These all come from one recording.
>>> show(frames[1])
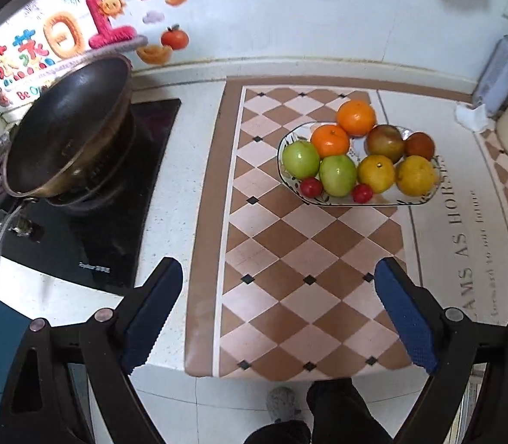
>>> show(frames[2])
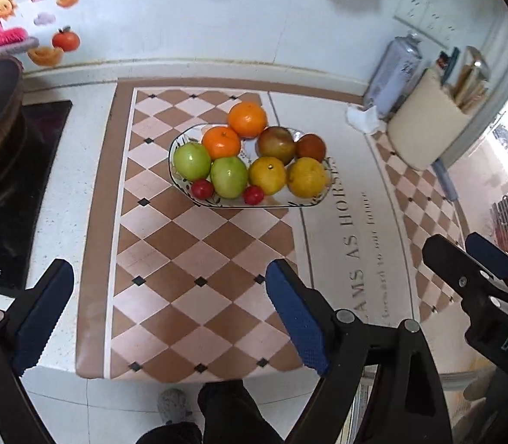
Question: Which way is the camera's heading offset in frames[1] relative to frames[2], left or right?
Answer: left

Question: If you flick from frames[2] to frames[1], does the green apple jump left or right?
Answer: right

